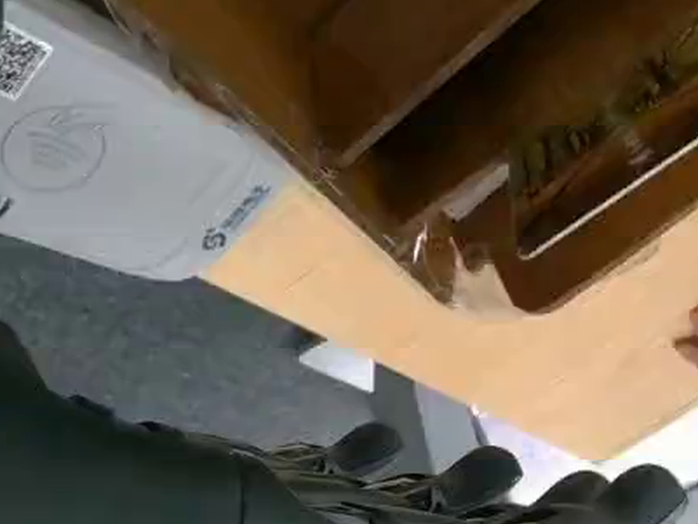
Q: please estimate depth for the white card sensor at [91, 162]
[inches]
A: About 10.3in from the camera.
Q: Where along the depth axis is pixel [415, 256], counting from the camera, in inches?
A: Its depth is about 7.1in.
Q: Depth of pixel [131, 228] from the viewer, in inches?
A: I'd estimate 11.2in.
Q: Depth estimate for pixel [65, 362], please. [inches]
A: Roughly 60.9in from the viewpoint.
Q: What is the direct line distance between pixel [65, 362] and the white card sensor at [91, 162], in inches?
A: Around 54.4in.
Q: What distance is pixel [162, 343] from the camera at, in inches?
A: About 61.5in.
Q: If I'm looking through this camera, how far away is pixel [409, 18], in inches?
A: The camera is 6.9in from pixel [409, 18].
Q: How far would I have to move to get from pixel [65, 147] to pixel [409, 18] in a straight line, in inches?
A: They're about 5.1in apart.
